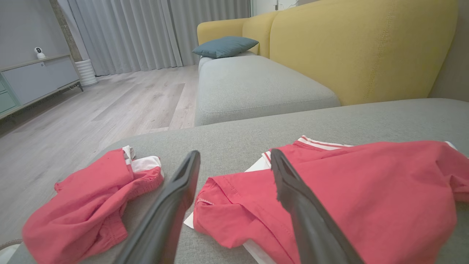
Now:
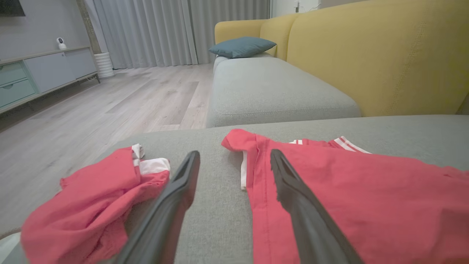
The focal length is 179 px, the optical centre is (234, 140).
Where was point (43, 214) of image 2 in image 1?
[43, 214]
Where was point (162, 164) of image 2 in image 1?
[153, 161]
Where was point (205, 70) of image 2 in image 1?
[190, 72]
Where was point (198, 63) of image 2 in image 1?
[183, 65]
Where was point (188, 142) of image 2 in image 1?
[177, 140]
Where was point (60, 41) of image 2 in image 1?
[38, 51]
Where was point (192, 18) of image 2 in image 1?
[174, 20]
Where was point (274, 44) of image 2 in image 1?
[257, 43]
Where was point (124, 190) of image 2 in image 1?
[118, 187]
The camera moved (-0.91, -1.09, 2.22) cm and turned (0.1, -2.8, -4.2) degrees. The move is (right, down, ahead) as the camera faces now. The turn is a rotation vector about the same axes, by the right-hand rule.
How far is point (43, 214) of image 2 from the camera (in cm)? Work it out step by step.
Same point in image 1: (43, 214)
Lens distortion: too large to triangulate
Depth by eye ≈ 18.1 cm
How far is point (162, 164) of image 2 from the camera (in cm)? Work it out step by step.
Same point in image 1: (153, 161)
Lens distortion: small
With the camera's turn undone = (153, 161) rotated by (-0.1, 2.8, 4.2) degrees = (162, 155)
Disparity in y = 155 − 164 = -9 px, too small to triangulate
Depth by eye ≈ 26.9 cm
